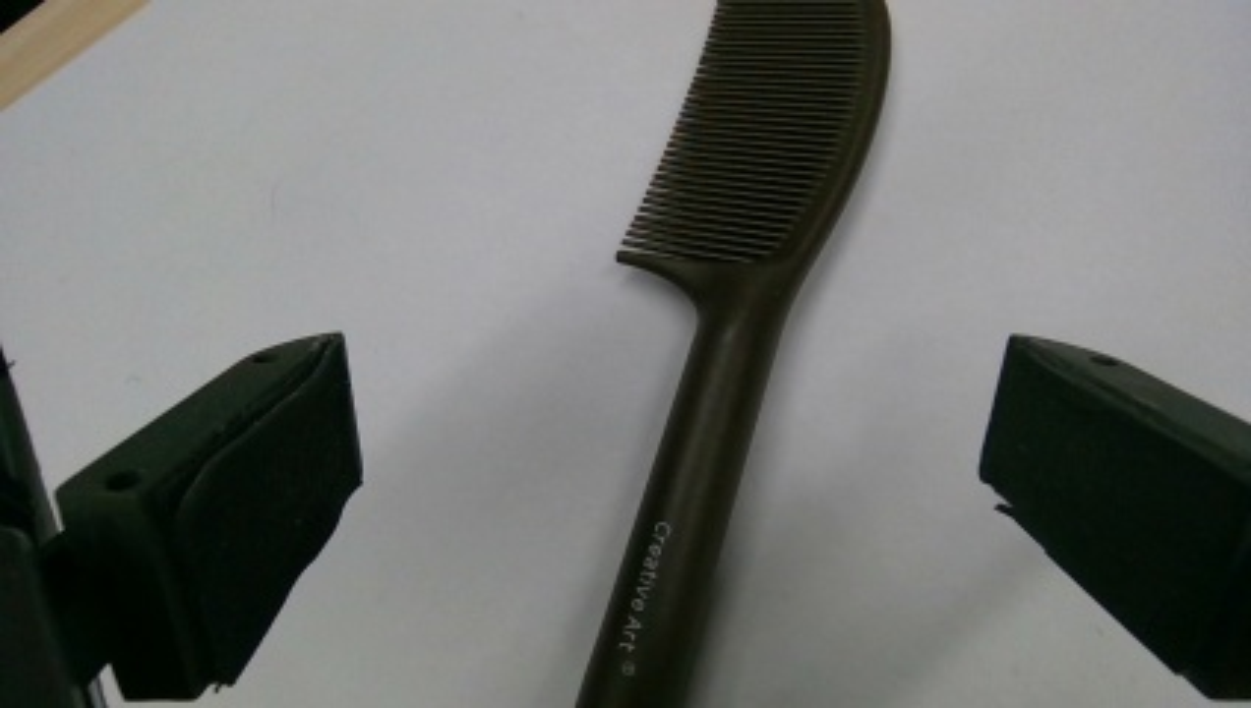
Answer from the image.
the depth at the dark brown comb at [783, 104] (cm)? That's 16.9 cm.
